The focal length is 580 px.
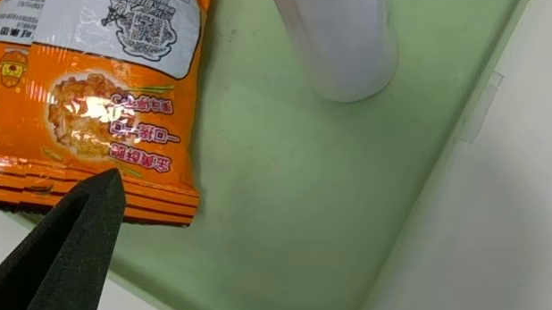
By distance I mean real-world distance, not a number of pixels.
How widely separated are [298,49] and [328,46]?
0.61 inches

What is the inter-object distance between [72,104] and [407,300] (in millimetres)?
140

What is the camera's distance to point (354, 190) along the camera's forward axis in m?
0.221

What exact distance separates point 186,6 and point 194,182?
6.9 cm

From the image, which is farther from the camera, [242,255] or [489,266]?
[242,255]

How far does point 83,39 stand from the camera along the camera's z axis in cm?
21.5

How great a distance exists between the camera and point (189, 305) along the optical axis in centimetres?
22.2

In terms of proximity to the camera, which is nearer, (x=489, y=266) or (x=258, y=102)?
(x=489, y=266)

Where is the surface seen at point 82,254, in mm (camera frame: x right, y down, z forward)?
(-32, 16, 95)

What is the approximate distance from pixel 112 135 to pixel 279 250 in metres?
0.075

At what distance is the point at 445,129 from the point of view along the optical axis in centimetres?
22.1

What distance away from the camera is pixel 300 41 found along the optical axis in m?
0.196

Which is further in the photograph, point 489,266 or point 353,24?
point 489,266

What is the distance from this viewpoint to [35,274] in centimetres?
8.7

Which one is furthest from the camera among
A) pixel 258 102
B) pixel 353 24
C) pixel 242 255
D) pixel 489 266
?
pixel 258 102

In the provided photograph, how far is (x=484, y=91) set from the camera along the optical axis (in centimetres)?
22.4

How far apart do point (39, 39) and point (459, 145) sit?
0.159m

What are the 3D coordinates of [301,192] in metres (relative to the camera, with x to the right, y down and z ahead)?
(0.010, 0.015, 0.226)

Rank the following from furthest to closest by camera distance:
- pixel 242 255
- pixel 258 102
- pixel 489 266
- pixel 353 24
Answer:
pixel 258 102 > pixel 242 255 > pixel 489 266 > pixel 353 24

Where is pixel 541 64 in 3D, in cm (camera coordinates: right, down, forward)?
(10.2, -3.4, 22.2)

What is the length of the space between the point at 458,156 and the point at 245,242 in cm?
8.8

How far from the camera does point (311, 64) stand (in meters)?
0.208

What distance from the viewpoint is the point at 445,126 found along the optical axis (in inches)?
8.70
